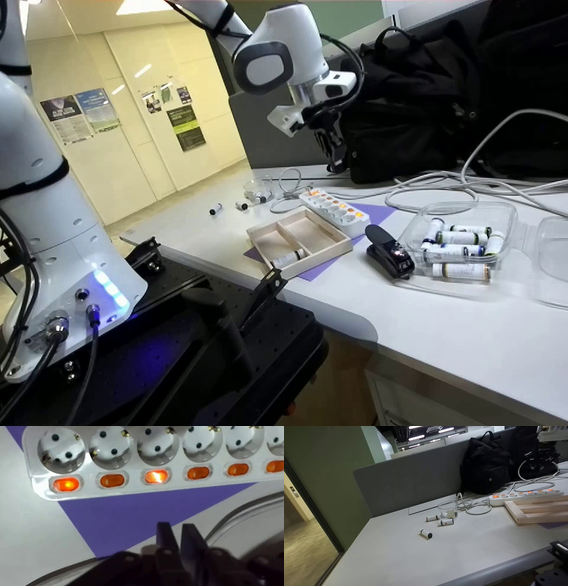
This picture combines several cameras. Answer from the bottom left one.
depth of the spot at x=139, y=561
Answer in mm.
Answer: about 121mm
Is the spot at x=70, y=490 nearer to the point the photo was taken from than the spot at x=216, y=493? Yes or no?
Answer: yes
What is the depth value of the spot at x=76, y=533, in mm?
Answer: about 309mm
